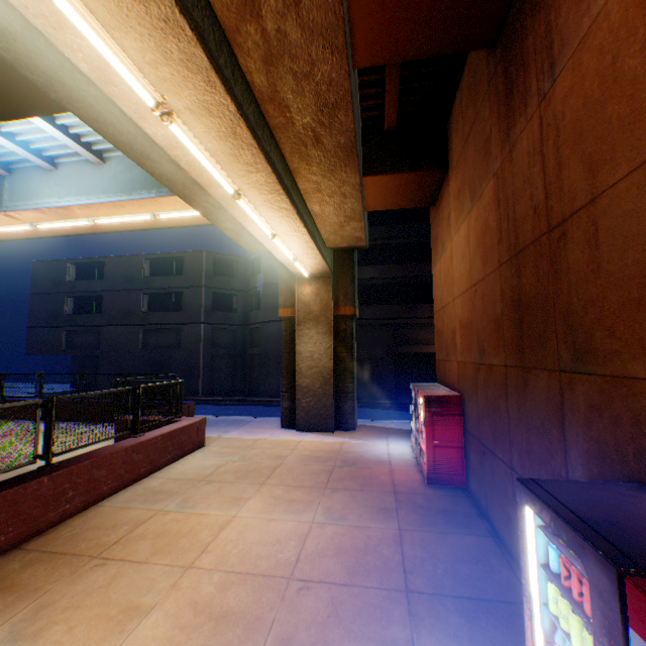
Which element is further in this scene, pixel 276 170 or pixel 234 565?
pixel 276 170

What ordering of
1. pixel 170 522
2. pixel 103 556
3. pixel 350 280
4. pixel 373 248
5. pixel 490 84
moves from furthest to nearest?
1. pixel 373 248
2. pixel 350 280
3. pixel 170 522
4. pixel 490 84
5. pixel 103 556

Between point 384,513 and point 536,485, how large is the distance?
4459 mm

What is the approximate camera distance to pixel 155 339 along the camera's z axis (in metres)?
26.9

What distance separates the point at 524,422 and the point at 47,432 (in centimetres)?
822

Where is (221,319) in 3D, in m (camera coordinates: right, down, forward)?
(-8.46, -0.29, 26.95)

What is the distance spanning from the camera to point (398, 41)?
191 inches

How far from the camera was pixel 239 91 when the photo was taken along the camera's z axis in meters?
4.28

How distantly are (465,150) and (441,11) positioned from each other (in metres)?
2.66

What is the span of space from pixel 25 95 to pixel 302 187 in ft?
17.1

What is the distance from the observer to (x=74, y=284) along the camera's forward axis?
2838 centimetres

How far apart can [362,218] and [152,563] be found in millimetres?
8630

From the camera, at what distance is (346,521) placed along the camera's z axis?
581 cm

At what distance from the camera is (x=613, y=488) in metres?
2.30

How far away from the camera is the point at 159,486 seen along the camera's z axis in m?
7.44

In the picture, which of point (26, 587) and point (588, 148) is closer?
point (588, 148)

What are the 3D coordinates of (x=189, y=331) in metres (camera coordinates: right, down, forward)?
(-10.82, 0.69, 26.12)

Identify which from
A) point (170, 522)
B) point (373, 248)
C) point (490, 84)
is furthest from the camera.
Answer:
point (373, 248)

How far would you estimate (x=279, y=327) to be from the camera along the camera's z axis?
981 inches

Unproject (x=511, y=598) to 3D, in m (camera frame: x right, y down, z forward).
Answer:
(2.31, 3.37, 3.96)

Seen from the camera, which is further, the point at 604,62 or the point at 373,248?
the point at 373,248

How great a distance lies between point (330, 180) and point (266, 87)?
268 centimetres

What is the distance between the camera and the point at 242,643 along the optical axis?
3365mm
